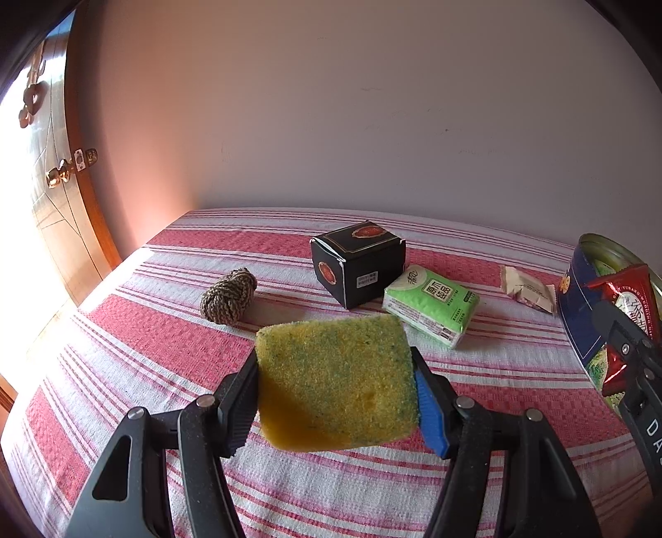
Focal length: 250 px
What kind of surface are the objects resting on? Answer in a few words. A cloth-covered table
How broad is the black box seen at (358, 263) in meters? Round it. 0.08
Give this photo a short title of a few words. Gripper Holding a Sponge
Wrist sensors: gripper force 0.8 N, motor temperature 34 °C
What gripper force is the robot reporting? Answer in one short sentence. The gripper force is 0.8 N.
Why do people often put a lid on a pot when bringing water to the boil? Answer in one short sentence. A lid traps heat so the water boils faster.
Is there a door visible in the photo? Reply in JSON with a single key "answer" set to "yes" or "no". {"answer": "yes"}
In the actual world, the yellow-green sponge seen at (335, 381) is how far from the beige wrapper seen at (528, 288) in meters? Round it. 0.21
